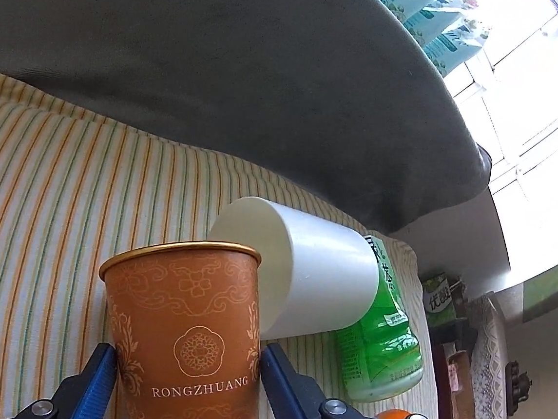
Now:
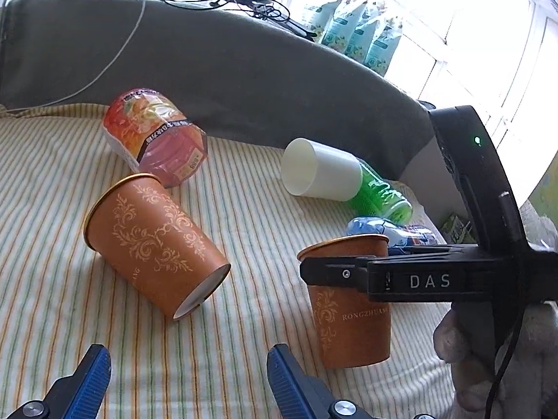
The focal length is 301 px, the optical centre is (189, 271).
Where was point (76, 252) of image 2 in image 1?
out of view
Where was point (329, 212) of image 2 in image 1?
hidden
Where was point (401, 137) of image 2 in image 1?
[431, 185]
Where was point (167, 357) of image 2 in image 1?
out of view
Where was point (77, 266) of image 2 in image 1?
out of view
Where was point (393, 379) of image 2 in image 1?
out of view
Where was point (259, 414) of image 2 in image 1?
out of view
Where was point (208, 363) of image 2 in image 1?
out of view
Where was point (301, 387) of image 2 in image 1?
on the gripper
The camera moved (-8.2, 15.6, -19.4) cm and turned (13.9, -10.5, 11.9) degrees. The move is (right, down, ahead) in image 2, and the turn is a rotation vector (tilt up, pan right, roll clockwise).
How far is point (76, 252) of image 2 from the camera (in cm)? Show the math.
In image 1: out of view, so can't triangulate
Depth by eye ≈ 22.5 cm
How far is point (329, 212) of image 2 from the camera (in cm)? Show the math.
In image 1: hidden, so can't triangulate
Depth by eye ≈ 35.4 cm
